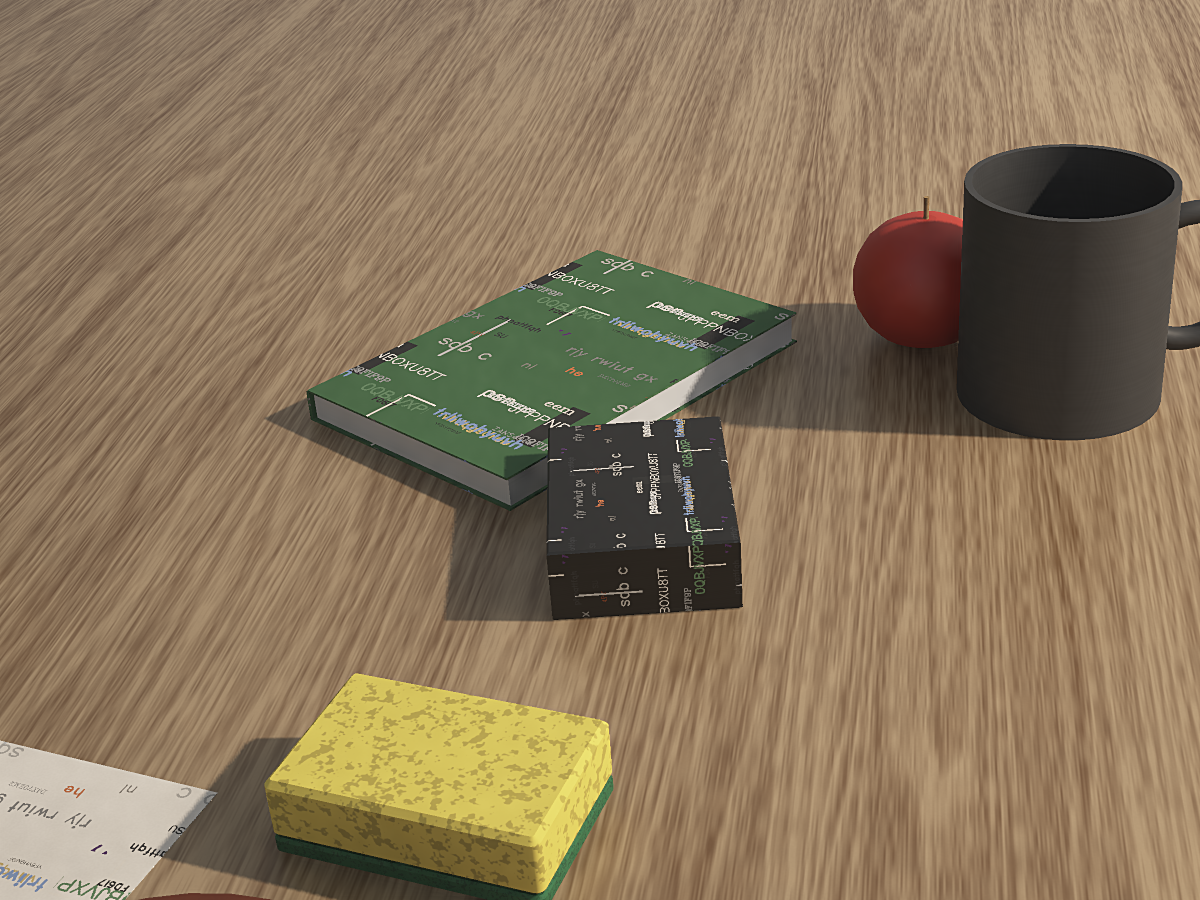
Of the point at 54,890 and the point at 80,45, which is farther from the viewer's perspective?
the point at 80,45

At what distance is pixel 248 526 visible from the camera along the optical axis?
712 mm

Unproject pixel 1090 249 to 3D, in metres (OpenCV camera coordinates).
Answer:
(0.190, -0.078, 0.685)

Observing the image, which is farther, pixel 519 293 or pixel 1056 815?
pixel 519 293

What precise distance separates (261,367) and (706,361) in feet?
0.706

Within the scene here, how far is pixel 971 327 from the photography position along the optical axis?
28.93 inches

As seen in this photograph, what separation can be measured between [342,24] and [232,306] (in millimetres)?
503

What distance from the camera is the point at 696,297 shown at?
2.741ft

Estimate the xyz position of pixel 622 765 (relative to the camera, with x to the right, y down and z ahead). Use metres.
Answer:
(0.007, 0.101, 0.568)

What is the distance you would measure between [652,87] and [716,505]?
0.573 m

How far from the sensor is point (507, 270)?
91.6 centimetres

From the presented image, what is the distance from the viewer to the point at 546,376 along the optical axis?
77.5 cm

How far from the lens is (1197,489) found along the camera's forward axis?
68.8cm

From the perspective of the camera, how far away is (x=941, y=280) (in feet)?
2.525

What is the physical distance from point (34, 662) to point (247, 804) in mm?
125

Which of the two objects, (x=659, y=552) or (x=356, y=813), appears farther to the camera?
(x=659, y=552)

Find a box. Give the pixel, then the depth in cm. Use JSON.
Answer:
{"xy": [641, 519], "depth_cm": 64.1}

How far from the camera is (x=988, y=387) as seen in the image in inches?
28.96
